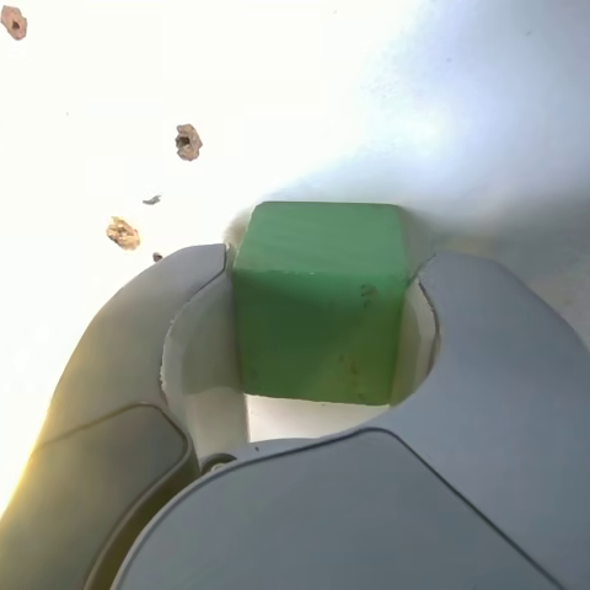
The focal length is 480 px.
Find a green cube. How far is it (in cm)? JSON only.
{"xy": [321, 271], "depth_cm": 10.5}
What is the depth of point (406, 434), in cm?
6.2
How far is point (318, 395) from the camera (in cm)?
12.1
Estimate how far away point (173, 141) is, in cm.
13.7
